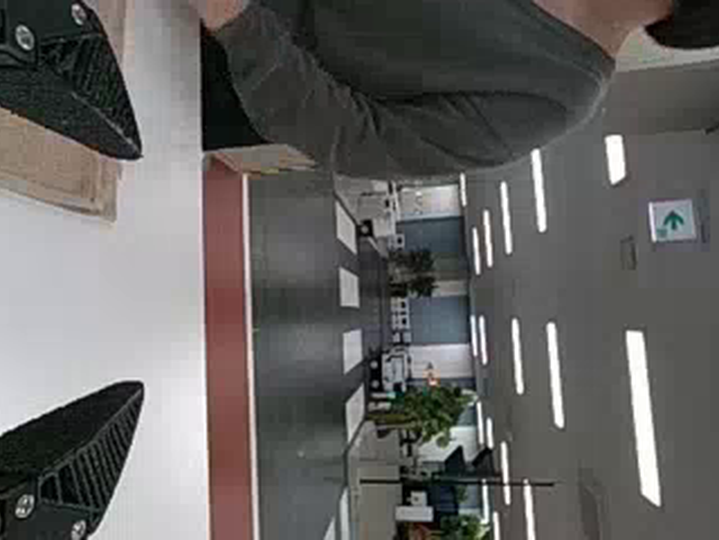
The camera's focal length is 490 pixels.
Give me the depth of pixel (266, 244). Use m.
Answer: 3.60 m
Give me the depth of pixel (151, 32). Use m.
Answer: 0.54 m
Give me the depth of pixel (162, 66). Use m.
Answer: 0.56 m
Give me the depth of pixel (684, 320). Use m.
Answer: 3.16 m
